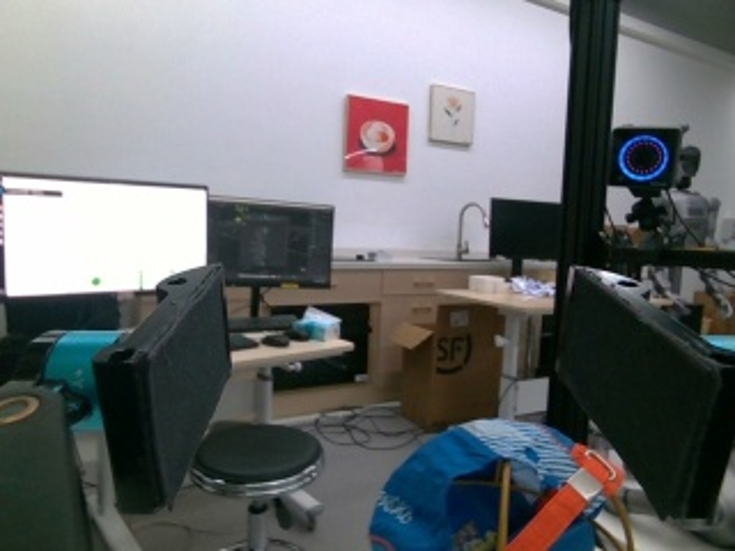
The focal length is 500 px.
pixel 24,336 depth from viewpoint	2.36 metres
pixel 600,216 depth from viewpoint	1.25 metres
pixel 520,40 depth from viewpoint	3.85 metres
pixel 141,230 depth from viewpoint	1.53 metres
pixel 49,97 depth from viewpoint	2.45 metres
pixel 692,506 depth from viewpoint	0.07 metres
